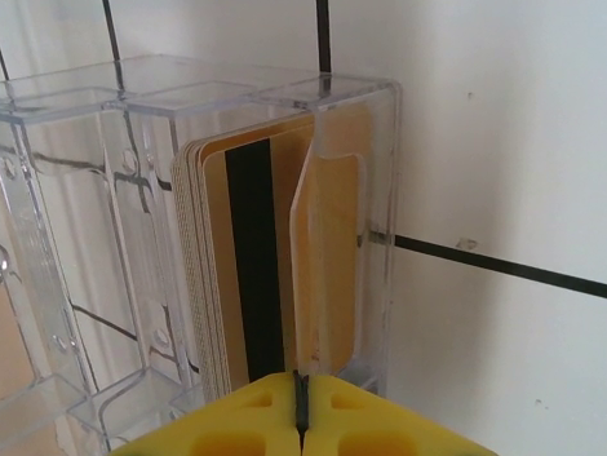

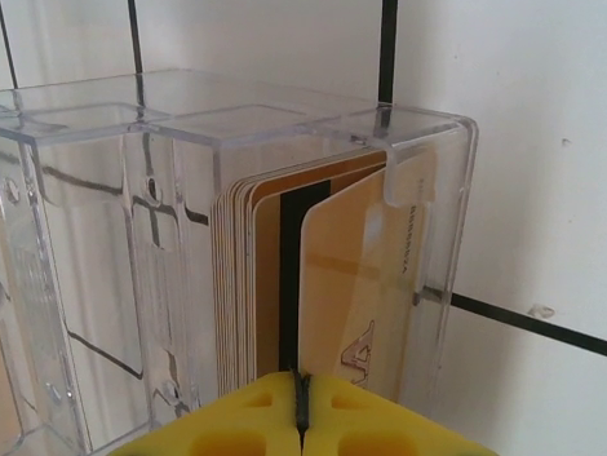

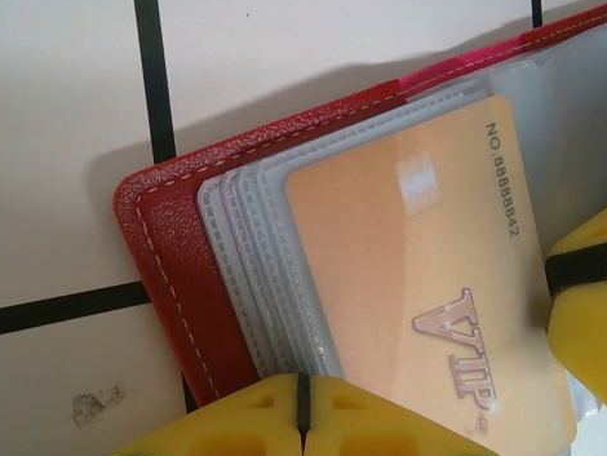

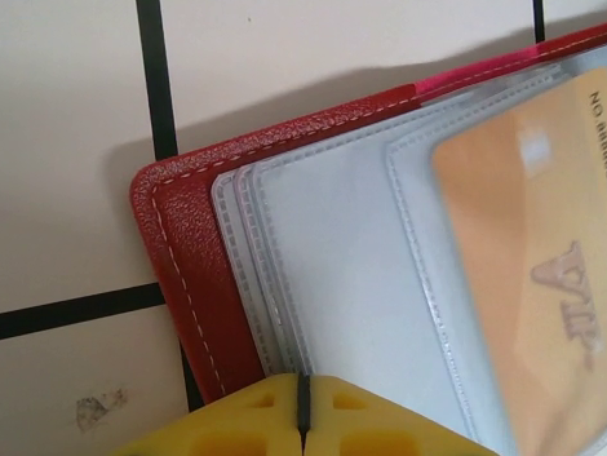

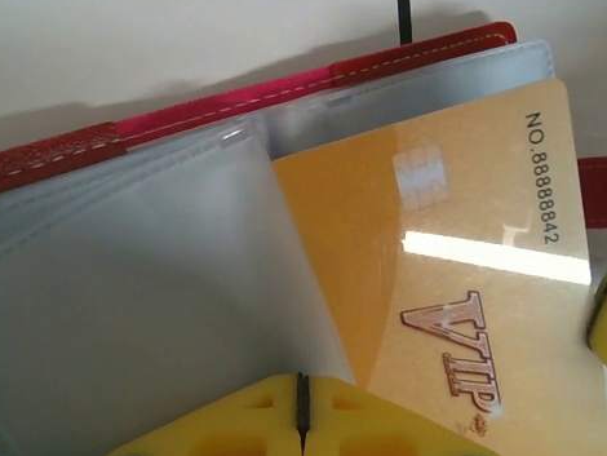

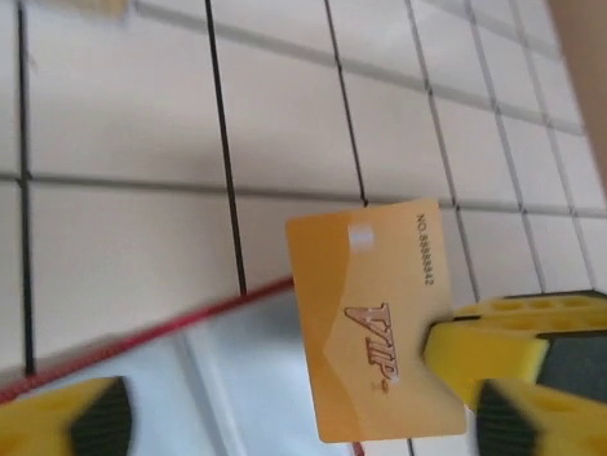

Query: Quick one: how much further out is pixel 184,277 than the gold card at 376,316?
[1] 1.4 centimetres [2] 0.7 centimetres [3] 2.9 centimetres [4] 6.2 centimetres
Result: 4
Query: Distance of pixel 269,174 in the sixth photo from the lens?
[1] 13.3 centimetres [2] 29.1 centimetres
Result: 2
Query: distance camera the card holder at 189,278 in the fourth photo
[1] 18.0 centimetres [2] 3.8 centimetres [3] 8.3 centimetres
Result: 3
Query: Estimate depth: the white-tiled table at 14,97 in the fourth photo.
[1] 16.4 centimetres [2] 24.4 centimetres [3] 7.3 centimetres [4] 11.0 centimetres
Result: 3
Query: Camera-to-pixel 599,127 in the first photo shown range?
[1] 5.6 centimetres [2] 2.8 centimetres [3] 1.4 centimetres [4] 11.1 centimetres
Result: 4
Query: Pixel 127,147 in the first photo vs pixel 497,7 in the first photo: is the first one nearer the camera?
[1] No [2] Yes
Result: 1
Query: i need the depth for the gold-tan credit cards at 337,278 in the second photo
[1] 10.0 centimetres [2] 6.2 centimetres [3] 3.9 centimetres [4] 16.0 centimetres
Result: 1
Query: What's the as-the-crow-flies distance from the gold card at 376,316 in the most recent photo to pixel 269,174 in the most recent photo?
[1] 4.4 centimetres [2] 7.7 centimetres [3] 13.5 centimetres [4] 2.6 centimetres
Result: 3
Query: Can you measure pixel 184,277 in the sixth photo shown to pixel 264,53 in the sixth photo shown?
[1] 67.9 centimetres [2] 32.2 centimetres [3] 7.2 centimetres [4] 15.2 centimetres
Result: 4
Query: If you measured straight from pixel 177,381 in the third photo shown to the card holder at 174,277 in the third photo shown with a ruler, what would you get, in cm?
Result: 2.0 centimetres.
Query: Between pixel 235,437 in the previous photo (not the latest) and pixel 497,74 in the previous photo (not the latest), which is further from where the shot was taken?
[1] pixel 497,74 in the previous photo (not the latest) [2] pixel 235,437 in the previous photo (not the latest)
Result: 1
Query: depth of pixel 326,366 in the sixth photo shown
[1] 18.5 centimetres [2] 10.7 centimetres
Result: 1
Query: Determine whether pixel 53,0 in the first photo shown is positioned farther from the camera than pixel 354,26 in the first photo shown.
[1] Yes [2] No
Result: 1
